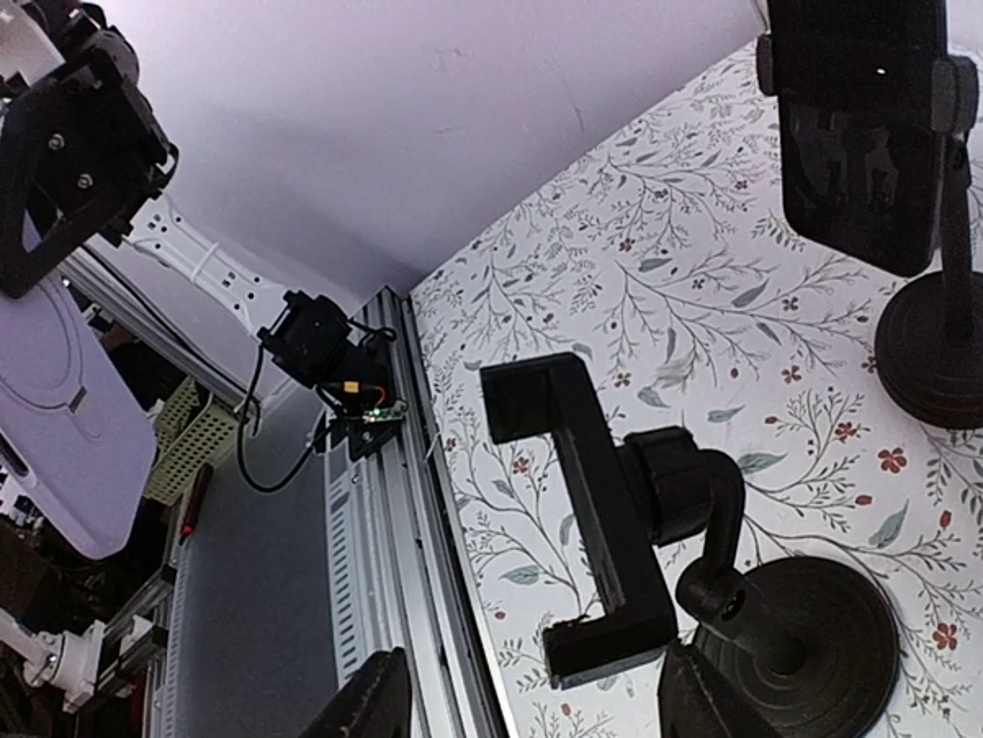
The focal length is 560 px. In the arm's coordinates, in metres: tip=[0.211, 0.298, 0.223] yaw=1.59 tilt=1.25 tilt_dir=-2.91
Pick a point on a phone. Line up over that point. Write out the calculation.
Phone: at (862, 172)
Where the gripper would land: (542, 678)
Error right in the image ≈ 0.123 m
Error up in the image ≈ 0.145 m
Image right, in the arm's axes = (cos(yaw), sin(yaw)) = (cos(1.59), sin(1.59)) = (-0.019, 1.000)
Image up, in the arm's axes = (-sin(yaw), cos(yaw)) = (-1.000, -0.019)
Move = error right · image right + error up · image up = 0.123 · (-0.019, 1.000) + 0.145 · (-1.000, -0.019) = (-0.147, 0.120) m
New position = tip + move = (0.211, 0.298) + (-0.147, 0.120) = (0.064, 0.418) m
Length of the move = √((-0.147)² + 0.120²) = 0.190 m
Lined up already (within 0.02 m)? 0.190 ≥ 0.02, so no
